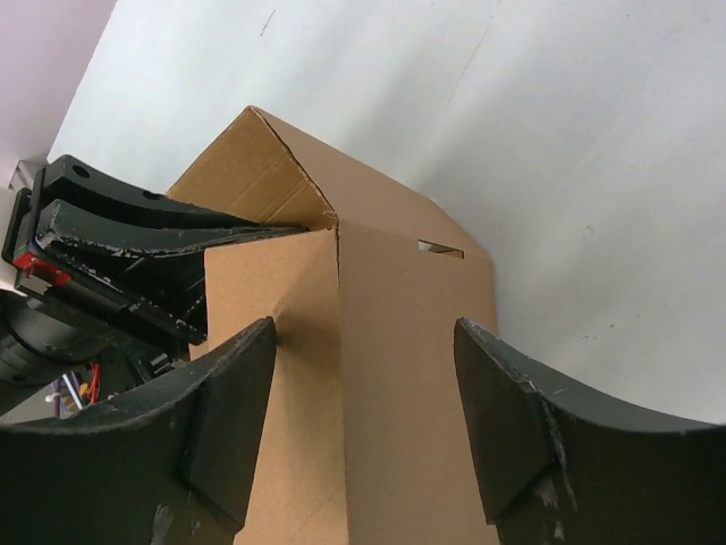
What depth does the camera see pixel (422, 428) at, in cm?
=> 17.9
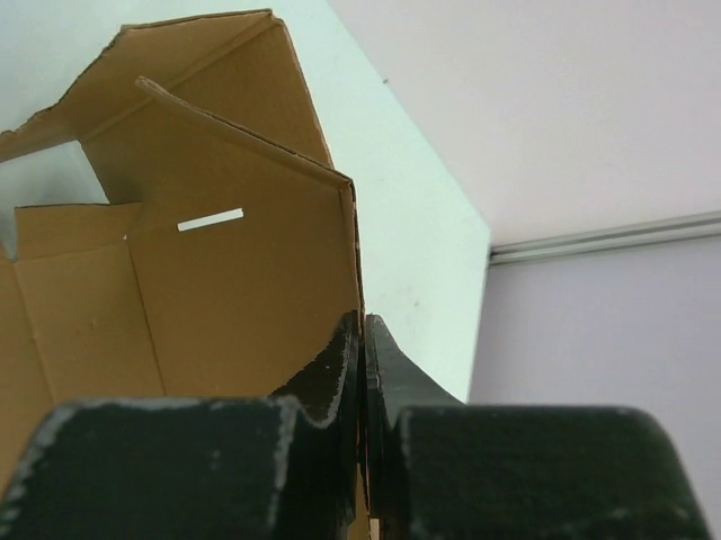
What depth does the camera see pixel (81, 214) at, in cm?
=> 24.0
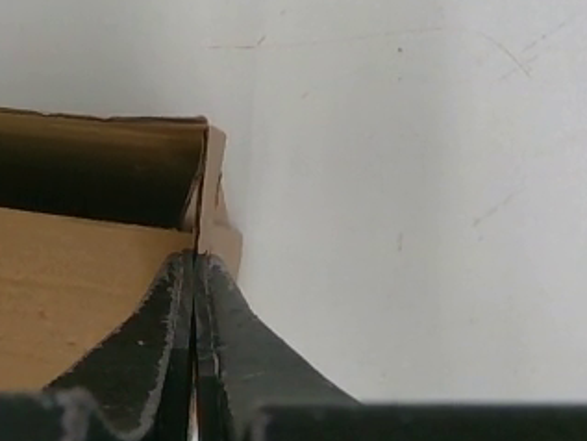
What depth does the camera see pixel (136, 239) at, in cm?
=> 19.1
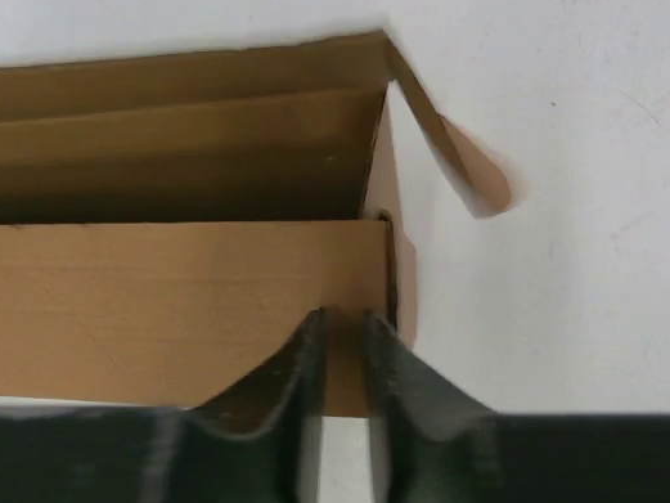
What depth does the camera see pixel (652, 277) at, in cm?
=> 30.0
